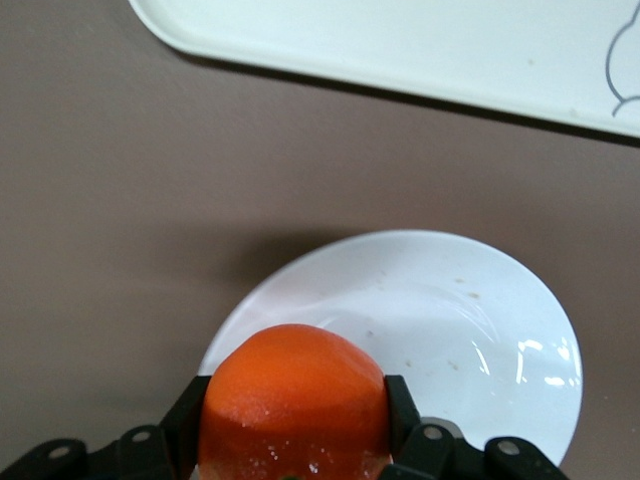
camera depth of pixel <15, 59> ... 188 mm
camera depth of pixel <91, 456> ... 109 mm
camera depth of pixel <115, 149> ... 201 mm
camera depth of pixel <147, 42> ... 192 mm
